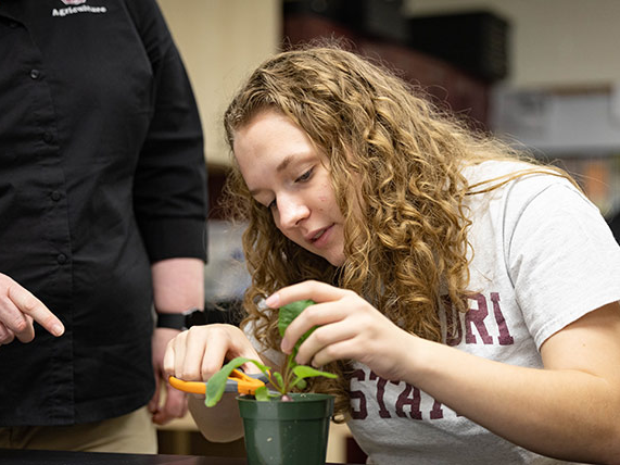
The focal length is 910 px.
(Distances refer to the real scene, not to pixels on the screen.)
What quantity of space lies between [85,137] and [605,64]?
15.7 feet

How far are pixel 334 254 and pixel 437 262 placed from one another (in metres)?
0.12

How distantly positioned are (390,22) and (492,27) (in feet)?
3.93

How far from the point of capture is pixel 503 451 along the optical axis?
1063mm

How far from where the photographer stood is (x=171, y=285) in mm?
1522

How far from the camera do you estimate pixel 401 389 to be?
1.11m

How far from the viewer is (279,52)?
123 centimetres

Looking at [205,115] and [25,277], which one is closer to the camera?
[25,277]

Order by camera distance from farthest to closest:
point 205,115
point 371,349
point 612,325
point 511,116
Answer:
point 511,116 → point 205,115 → point 612,325 → point 371,349

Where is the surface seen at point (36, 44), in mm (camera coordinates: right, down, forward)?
(-402, -277, 1352)

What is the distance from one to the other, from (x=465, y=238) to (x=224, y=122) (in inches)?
13.7

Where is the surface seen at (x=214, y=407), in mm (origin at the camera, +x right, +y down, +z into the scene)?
(-126, 231, 1208)

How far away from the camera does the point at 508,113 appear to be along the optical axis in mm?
5800

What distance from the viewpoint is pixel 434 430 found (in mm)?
1083

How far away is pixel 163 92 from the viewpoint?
5.06 ft

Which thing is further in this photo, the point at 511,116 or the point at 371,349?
the point at 511,116

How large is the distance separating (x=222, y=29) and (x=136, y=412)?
2431 mm

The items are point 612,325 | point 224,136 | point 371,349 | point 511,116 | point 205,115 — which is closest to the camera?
point 371,349

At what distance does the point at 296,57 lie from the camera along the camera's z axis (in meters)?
1.15

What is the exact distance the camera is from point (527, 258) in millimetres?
1021

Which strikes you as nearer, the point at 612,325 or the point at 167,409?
the point at 612,325

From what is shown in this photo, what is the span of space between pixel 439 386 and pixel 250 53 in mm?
3020

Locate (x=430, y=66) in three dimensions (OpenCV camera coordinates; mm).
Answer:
(654, -899, 4947)
